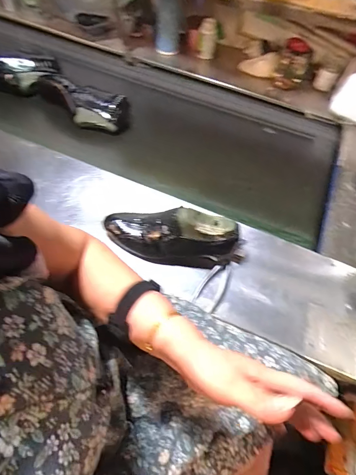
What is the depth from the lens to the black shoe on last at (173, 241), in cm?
60.6
